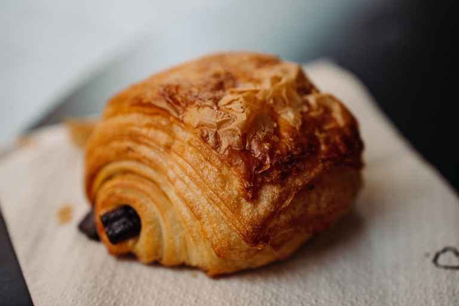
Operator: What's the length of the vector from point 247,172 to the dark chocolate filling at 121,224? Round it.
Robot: 5 cm
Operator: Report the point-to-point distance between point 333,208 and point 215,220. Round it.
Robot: 4 cm
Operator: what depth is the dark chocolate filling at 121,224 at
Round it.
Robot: 19 cm
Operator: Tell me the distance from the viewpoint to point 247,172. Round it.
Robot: 18 cm
